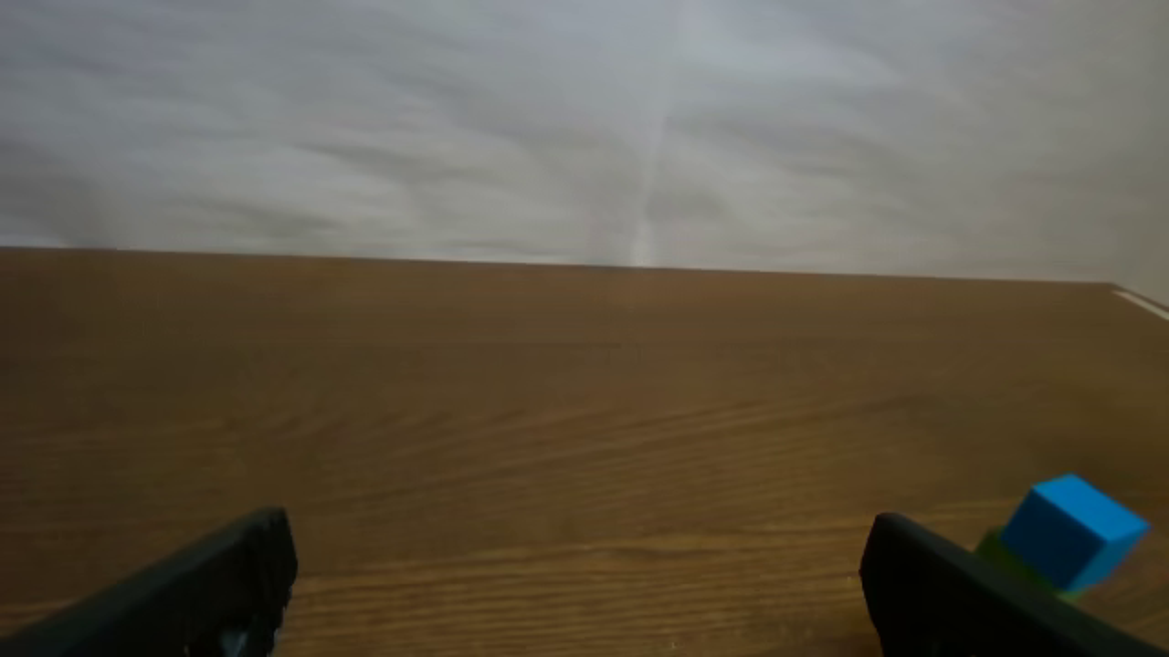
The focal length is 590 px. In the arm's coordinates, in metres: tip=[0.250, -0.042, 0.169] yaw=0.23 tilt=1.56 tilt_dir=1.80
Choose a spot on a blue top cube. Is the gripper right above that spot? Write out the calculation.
Blue top cube: pixel (1073, 531)
Going straight down, the gripper lands: below the image
Offset right in the image ≈ 0.202 m
Offset up in the image ≈ 0.111 m
Image right, in the arm's axes = (cos(yaw), sin(yaw)) = (cos(0.23), sin(0.23)) = (0.974, 0.228)
Image up, in the arm's axes = (-sin(yaw), cos(yaw)) = (-0.228, 0.974)
Move = offset right × image right + offset up × image up = 0.202 × (0.974, 0.228) + 0.111 × (-0.228, 0.974) = (0.171, 0.154) m
New position = tip + move = (0.250, -0.042) + (0.171, 0.154) = (0.421, 0.112) m
Distance to move = √(0.171² + 0.154²) = 0.230 m
Lined up (within 0.02 m)? 0.230 ≥ 0.02, so no
